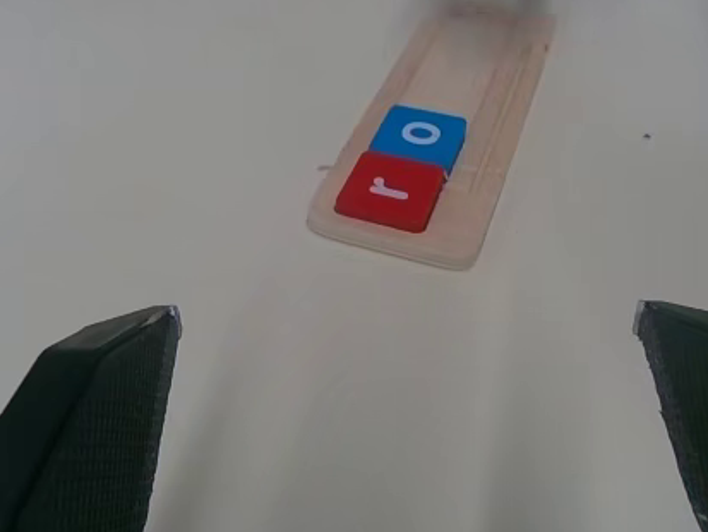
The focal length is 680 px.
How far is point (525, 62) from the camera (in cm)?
28.1
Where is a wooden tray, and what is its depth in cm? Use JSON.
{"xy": [474, 62], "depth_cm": 28.1}
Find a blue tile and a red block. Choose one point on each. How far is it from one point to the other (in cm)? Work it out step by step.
Blue tile: at (412, 133), depth ≈ 23.9 cm
Red block: at (390, 191), depth ≈ 21.9 cm
Offset across the image ≈ 2.5 cm
Depth offset = 23.9 − 21.9 = 2.0 cm
Distance = √(offset across the image² + depth offset²) = √(2.5² + 2.0²) = 3.2 cm
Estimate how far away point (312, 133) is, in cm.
25.4
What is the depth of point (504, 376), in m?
0.180
